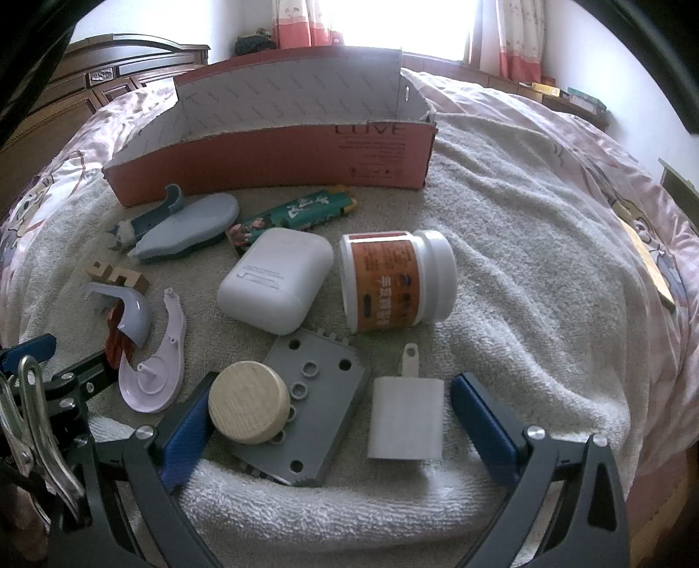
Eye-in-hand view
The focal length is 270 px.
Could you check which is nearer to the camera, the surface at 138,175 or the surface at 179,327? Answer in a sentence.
Of the surface at 138,175 and the surface at 179,327, the shallower in depth is the surface at 179,327.
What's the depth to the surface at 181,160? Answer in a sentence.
Looking through the camera, the surface at 181,160 is about 15.2 centimetres away.
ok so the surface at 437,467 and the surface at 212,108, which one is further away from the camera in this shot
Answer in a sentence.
Of the surface at 437,467 and the surface at 212,108, the one farther from the camera is the surface at 212,108.
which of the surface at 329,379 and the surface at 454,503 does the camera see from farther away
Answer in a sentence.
Between the surface at 329,379 and the surface at 454,503, the greater distance from the camera belongs to the surface at 329,379.
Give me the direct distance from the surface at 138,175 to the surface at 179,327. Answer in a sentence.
Measured point to point, the surface at 138,175 and the surface at 179,327 are 15.0 centimetres apart.
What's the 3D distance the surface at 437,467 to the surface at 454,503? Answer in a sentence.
The Euclidean distance from the surface at 437,467 to the surface at 454,503 measures 2.3 centimetres.
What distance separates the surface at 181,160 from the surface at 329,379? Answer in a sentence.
In the real scene, the surface at 181,160 and the surface at 329,379 are separated by 18.0 centimetres, point to point.
